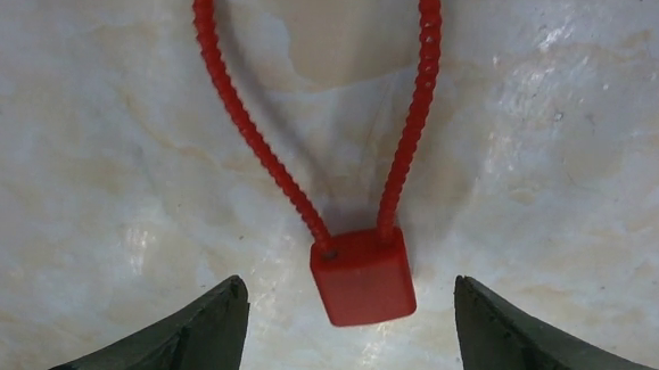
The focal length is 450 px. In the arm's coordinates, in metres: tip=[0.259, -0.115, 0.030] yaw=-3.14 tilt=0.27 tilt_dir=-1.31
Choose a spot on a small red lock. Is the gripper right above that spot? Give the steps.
Small red lock: at (364, 274)
Going straight down, the gripper lands at: (353, 280)
Offset right in the picture: about 0.004 m
Offset up in the picture: about 0.002 m
Picture right, in the arm's axes = (cos(yaw), sin(yaw)) = (cos(-3.14), sin(-3.14)) = (-1.000, -0.002)
Picture up, in the arm's axes = (-sin(yaw), cos(yaw)) = (0.002, -1.000)
Move = offset right * picture right + offset up * picture up = 0.004 * (-1.000, -0.002) + 0.002 * (0.002, -1.000) = (-0.004, -0.002) m
Goal = tip + move = (0.259, -0.115) + (-0.004, -0.002) = (0.255, -0.117) m
Distance to move = sqrt((-0.004)^2 + (-0.002)^2) = 0.004 m
Lined up (within 0.02 m)? 0.004 < 0.02, so yes
